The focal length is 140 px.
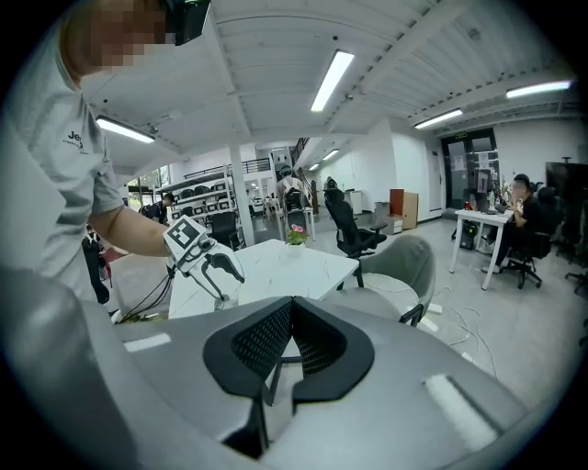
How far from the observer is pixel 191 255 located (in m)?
0.255

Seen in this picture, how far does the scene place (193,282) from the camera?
52.6 centimetres

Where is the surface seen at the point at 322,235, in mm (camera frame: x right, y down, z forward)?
(742, 201, 3549)

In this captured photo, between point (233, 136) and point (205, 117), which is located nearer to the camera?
point (205, 117)

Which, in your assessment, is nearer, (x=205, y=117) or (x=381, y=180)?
(x=205, y=117)

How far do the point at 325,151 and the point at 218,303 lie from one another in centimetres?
540.5

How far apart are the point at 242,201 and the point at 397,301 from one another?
3565mm

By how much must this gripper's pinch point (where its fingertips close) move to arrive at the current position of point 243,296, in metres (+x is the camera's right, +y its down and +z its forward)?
(-0.162, 0.184, 0.324)

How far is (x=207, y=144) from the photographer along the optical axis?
294.3 centimetres

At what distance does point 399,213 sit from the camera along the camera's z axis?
2.880 metres

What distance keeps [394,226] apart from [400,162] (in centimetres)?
158.5

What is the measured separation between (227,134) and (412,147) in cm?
479.0

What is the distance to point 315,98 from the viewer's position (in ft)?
5.211

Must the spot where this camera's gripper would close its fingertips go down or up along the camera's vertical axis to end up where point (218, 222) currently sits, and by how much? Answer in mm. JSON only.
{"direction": "up", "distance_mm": 151}

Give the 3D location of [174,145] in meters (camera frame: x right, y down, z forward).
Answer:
(-2.950, -2.036, 2.502)

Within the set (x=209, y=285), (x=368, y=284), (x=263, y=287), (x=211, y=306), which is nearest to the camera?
(x=209, y=285)

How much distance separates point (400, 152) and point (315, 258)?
3.770 m

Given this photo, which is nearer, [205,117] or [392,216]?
[205,117]

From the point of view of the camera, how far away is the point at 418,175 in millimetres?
2821

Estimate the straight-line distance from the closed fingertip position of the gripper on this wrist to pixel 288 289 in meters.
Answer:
0.375

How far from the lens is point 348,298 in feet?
2.419

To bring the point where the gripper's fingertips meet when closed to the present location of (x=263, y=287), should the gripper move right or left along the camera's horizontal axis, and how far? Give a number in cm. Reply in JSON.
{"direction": "left", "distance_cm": 10.2}

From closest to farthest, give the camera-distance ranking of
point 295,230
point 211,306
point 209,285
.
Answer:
point 209,285 < point 211,306 < point 295,230

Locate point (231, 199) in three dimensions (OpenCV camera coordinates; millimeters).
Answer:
(-1492, -672, 3136)

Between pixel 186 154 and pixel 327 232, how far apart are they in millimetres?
4390

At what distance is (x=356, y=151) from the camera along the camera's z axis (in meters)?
3.970

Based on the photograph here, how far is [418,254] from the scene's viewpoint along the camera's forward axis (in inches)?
21.65
